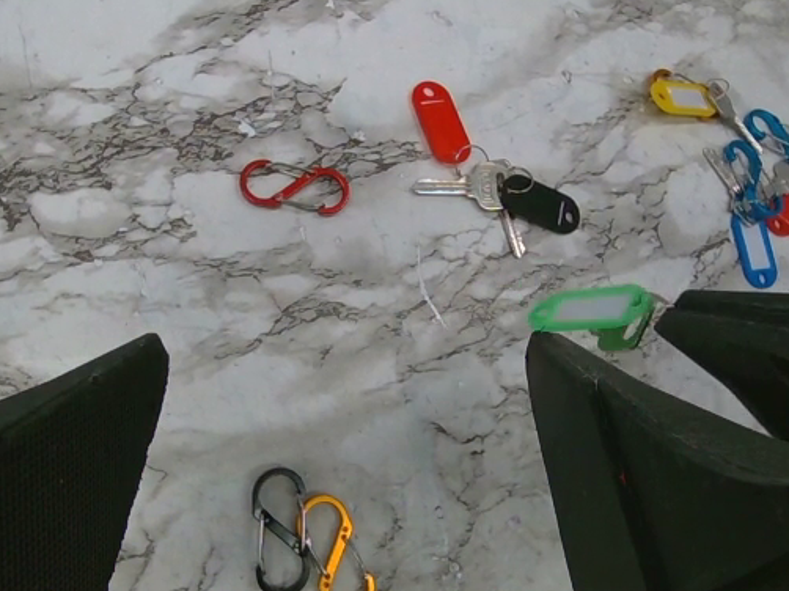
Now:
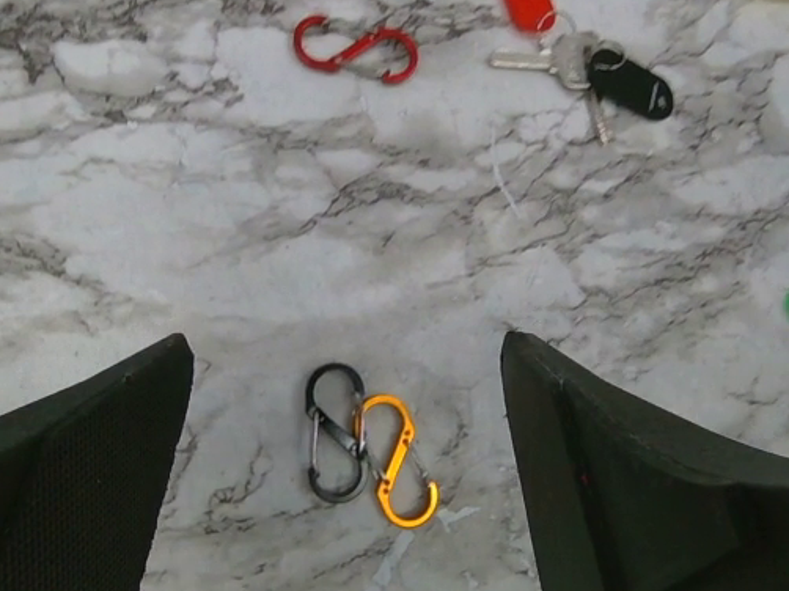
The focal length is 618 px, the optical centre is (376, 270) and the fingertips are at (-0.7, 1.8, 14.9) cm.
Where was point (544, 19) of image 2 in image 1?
[461, 151]
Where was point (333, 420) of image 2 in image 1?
[278, 520]
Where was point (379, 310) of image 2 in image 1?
[319, 417]
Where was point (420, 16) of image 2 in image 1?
[352, 154]
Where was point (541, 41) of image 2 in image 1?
[459, 170]
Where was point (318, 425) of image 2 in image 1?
[264, 525]
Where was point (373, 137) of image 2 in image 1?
[311, 262]
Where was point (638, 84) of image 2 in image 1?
[547, 202]
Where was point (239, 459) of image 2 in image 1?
[192, 561]
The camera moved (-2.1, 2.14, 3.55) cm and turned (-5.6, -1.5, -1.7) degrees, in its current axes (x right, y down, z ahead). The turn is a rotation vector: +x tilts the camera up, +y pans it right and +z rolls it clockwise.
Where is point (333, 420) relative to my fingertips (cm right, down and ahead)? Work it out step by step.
In image 1: (278, 520)
Lens distortion: small
Corrected for the turn = (278, 520) rotated by (5.6, 1.5, 1.7) degrees = (291, 449)
Parallax in x = 291 − 333 = -42 px
Pixels from centre = 291 − 376 = -85 px
Depth = (focal length × move right − pixels from centre × move ahead) ÷ parallax = (618 × (-2.1) − (-85) × 3.55) ÷ (-42) = (-1297.8 − (-301.75)) ÷ (-42) = -996.05 ÷ (-42) = 23.7 cm
Right of the camera = (x − centre x) × depth ÷ focal length = (333 − 376) × 23.7 ÷ 618 = -1.6 cm
Down from the camera = (y − centre y) × depth ÷ focal length = (420 − 270) × 23.7 ÷ 618 = 5.8 cm
From the fingertips = (right, down, depth) − fingertips = (-1.6, 5.8, 23.7) − (-0.7, 1.8, 14.9) = (-0.9, 4.0, 8.8) cm
If I closed now, would that point be between the fingertips? no
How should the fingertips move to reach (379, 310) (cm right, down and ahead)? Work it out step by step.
In image 1: (319, 417)
Lens distortion: small
Corrected for the turn = (319, 417) rotated by (5.6, 1.5, 1.7) degrees = (333, 353)
Parallax in x = 333 − 379 = -46 px
Pixels from centre = 333 − 376 = -43 px
Depth = (focal length × move right − pixels from centre × move ahead) ÷ parallax = (618 × (-2.1) − (-43) × 3.55) ÷ (-46) = (-1297.8 − (-152.65)) ÷ (-46) = -1145.15 ÷ (-46) = 24.9 cm
Right of the camera = (x − centre x) × depth ÷ focal length = (379 − 376) × 24.9 ÷ 618 = 0.1 cm
Down from the camera = (y − centre y) × depth ÷ focal length = (310 − 270) × 24.9 ÷ 618 = 1.6 cm
From the fingertips = (right, down, depth) − fingertips = (0.1, 1.6, 24.9) − (-0.7, 1.8, 14.9) = (0.8, -0.2, 10.0) cm
If I closed now, would that point be between the fingertips? no
